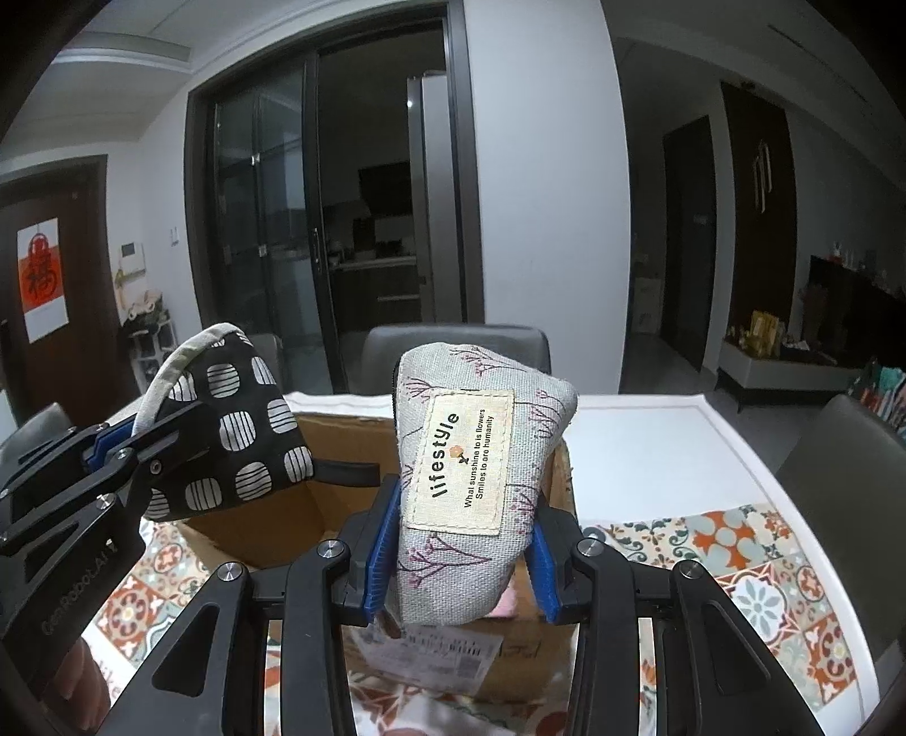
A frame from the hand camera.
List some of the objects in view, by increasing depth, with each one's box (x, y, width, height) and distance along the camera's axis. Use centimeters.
- brown cardboard box: [179, 414, 396, 288], 12.4 cm
- dark gray chair: [361, 323, 190, 72], 67.0 cm
- dark gray chair: [248, 333, 38, 60], 70.5 cm
- gray refrigerator: [407, 72, 56, 251], 142.3 cm

